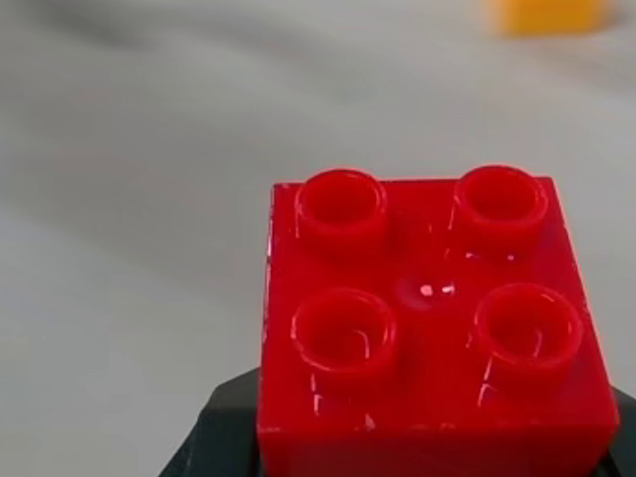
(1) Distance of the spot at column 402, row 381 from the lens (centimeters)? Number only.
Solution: 6.5
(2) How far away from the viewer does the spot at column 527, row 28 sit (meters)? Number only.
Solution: 0.227
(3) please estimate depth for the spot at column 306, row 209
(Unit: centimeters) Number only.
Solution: 7.8
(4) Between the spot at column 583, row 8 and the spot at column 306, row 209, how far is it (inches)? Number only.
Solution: 7.1
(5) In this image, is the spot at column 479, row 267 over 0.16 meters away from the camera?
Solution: no
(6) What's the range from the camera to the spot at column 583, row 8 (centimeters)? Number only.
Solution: 22.3
